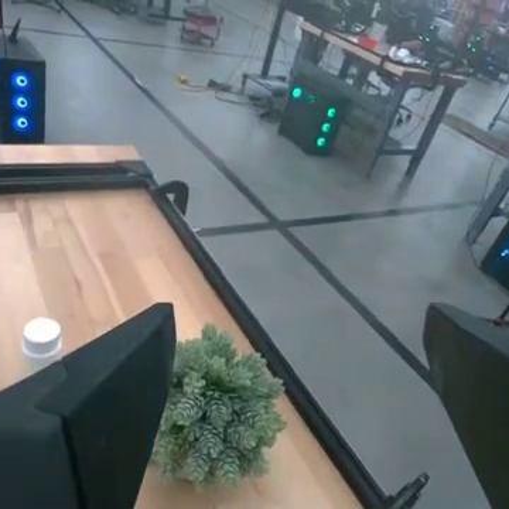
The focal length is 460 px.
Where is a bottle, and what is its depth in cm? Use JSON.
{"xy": [43, 344], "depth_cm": 48.2}
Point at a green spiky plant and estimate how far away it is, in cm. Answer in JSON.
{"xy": [222, 422], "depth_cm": 39.0}
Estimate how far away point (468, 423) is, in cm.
8.5
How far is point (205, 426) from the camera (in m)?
0.390
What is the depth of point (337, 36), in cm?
362.9
